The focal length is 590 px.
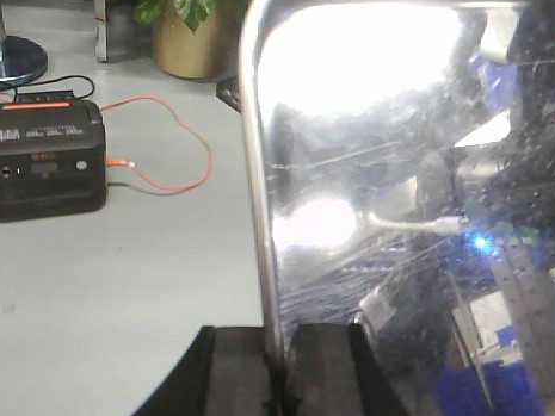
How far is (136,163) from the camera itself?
1889 millimetres

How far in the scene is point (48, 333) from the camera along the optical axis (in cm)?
134.4

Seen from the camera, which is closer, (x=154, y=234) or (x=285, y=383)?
(x=285, y=383)

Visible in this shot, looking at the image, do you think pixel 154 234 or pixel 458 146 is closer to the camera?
pixel 458 146

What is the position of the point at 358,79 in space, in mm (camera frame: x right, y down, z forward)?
(22, -35, 158)

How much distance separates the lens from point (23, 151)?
1499 millimetres

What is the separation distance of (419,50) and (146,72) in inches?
84.10

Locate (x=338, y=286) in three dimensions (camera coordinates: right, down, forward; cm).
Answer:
(1.6, 2.1, 16.1)

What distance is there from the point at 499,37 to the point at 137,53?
86.72 inches

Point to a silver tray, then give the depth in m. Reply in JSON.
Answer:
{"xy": [404, 171], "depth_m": 0.167}

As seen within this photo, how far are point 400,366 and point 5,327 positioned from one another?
54.06 inches

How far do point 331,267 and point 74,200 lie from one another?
1.567 meters

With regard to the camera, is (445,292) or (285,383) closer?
(285,383)

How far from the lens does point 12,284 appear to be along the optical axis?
58.17 inches

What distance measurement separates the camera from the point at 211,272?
162.5 centimetres

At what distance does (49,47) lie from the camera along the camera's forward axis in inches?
86.81

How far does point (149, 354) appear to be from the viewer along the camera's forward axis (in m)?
1.317

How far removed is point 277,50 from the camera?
15.1 cm
